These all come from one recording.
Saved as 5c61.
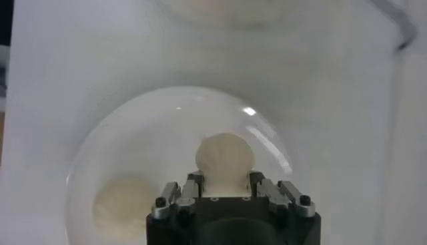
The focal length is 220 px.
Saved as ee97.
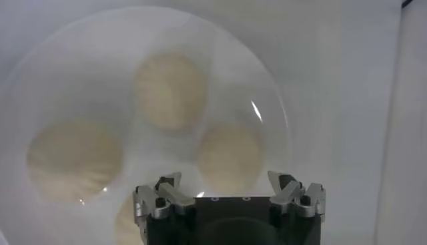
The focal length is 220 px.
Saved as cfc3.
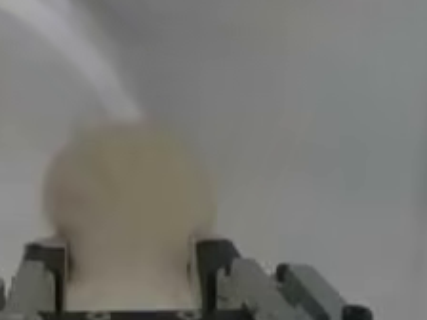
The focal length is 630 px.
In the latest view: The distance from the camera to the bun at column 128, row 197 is 0.231 m.
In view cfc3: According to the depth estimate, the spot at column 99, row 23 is 0.333 m from the camera.
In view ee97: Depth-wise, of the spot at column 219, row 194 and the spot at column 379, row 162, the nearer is the spot at column 219, row 194.
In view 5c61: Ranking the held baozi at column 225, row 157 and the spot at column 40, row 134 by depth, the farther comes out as the spot at column 40, row 134.
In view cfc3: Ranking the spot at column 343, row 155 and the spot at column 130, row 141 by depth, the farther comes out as the spot at column 343, row 155.
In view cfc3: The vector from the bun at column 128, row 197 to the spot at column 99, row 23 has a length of 0.137 m.
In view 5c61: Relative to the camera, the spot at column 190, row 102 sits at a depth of 0.303 m.
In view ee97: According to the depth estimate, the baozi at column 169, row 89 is 0.252 m from the camera.
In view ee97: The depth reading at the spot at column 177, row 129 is 0.257 m.
